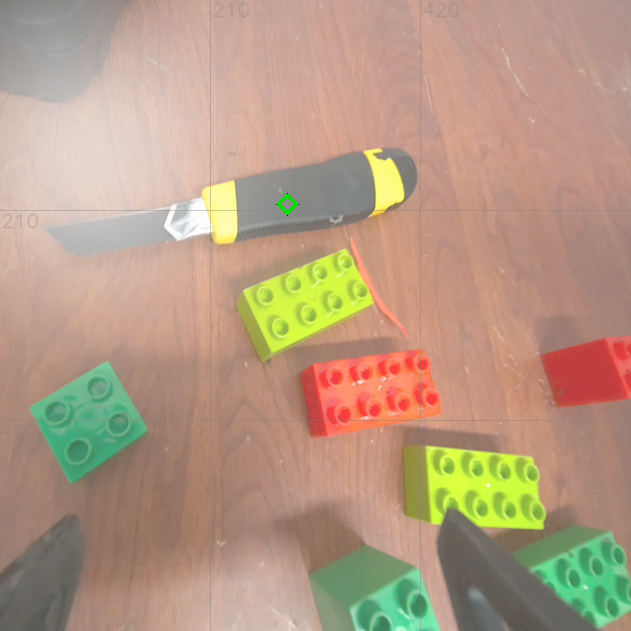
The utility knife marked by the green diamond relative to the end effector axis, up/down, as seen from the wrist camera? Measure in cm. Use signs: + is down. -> -5.1
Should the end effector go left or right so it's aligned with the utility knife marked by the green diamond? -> right
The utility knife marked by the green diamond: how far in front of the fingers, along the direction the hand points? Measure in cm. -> 13.9
